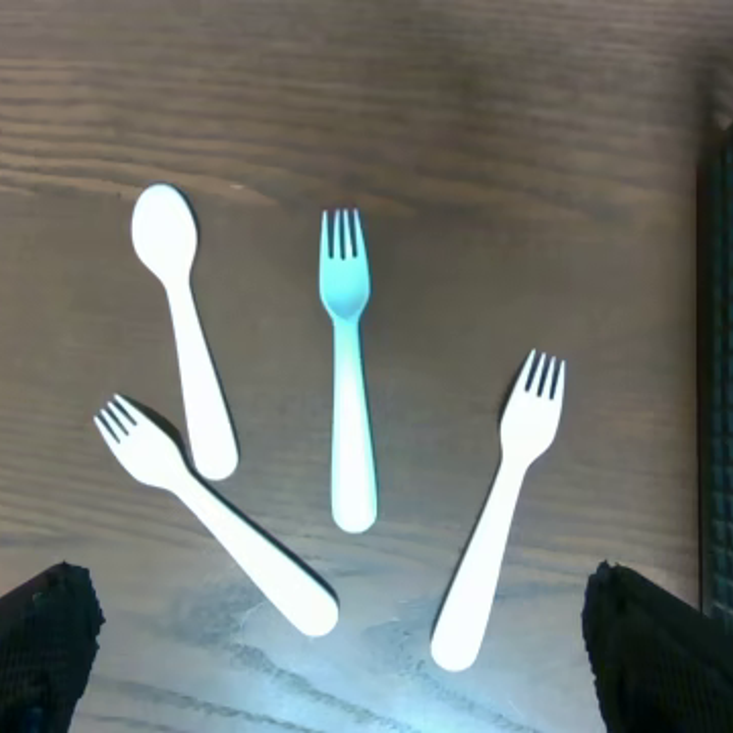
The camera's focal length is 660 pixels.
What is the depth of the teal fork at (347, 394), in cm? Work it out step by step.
Actual size ≈ 16.5 cm
Endpoints: (342, 208), (352, 532)
Size in pixels = √((352 - 342)² + (532 - 208)²) = 324 px
Depth = focal length · actual size / size in pixels = 660 · 16.5 / 324 = 33.6 cm
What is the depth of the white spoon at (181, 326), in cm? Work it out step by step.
Actual size ≈ 15.8 cm
Endpoints: (156, 186), (209, 479)
Size in pixels = √((209 - 156)² + (479 - 186)²) = 298 px
Depth = focal length · actual size / size in pixels = 660 · 15.8 / 298 = 35.0 cm
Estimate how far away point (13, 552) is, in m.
0.339
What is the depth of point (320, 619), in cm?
32.3
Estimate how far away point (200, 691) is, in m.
0.325
